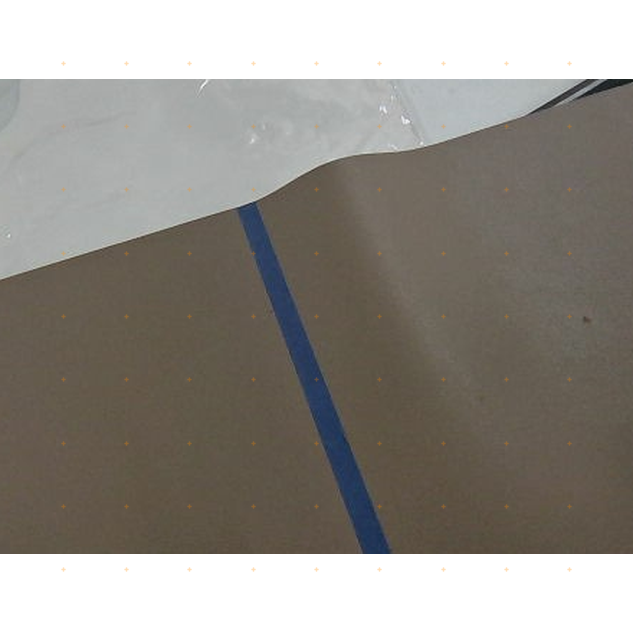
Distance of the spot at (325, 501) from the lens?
Roughly 26.5 centimeters from the viewpoint.
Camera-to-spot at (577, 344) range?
29.2 centimeters from the camera.
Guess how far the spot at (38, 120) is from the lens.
It's roughly 51.9 centimeters from the lens.
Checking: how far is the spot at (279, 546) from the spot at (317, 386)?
6.8 centimeters
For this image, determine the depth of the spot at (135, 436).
Looks like 28.2 centimeters.
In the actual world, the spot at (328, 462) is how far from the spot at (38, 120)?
My estimate is 39.7 centimeters.
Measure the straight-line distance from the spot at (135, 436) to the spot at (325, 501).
About 8.5 centimeters, straight-line.
